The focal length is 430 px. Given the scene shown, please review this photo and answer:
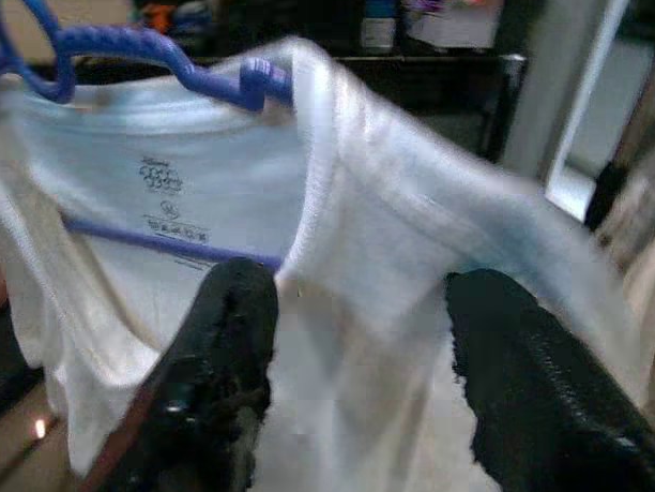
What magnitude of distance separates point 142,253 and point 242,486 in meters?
0.186

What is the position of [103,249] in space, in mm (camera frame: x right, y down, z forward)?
(-124, 2, 239)

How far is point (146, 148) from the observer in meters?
0.192

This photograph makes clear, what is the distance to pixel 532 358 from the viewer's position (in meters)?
0.066

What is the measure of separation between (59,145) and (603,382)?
0.794ft

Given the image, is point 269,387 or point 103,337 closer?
point 269,387

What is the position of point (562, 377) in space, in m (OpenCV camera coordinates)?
(0.034, 0.019, 0.063)

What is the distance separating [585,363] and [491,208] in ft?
0.134

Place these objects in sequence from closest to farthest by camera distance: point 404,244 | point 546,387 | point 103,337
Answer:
1. point 546,387
2. point 404,244
3. point 103,337

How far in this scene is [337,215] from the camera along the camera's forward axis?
0.122 meters

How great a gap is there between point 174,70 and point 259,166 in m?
0.044

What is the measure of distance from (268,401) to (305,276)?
6.1 centimetres

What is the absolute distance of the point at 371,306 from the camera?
0.129m

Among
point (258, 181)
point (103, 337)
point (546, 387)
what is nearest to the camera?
point (546, 387)

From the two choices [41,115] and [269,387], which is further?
[41,115]

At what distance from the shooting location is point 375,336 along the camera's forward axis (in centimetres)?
13.5

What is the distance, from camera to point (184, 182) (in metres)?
0.194

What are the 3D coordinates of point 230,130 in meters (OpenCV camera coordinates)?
(-0.037, -0.044, 0.163)

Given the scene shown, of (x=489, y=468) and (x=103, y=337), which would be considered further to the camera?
(x=103, y=337)

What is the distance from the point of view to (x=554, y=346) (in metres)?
0.067

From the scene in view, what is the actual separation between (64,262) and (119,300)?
3.6cm

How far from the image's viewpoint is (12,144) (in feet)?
0.730

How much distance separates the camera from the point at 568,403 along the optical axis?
0.200 feet
